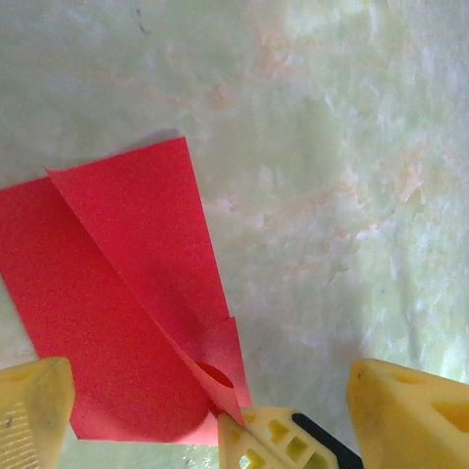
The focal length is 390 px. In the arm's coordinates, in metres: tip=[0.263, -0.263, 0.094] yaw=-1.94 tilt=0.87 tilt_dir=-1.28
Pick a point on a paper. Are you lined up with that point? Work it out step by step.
Paper: at (118, 294)
Going straight down, the gripper lands at: (73, 302)
Gap right in the picture ≈ 0.021 m
Gap up in the picture ≈ 0.002 m
Picture right, in the arm's axes = (cos(yaw), sin(yaw)) = (cos(-1.94), sin(-1.94)) = (-0.361, -0.933)
Picture up, in the arm's axes = (-sin(yaw), cos(yaw)) = (0.933, -0.361)
Move = gap right * picture right + gap up * picture up = 0.021 * (-0.361, -0.933) + 0.002 * (0.933, -0.361) = (-0.006, -0.020) m
New position = tip + move = (0.263, -0.263) + (-0.006, -0.020) = (0.257, -0.283) m
Distance to move = sqrt((-0.006)^2 + (-0.020)^2) = 0.021 m
Lined up (within 0.02 m)? 0.021 >= 0.02, so no
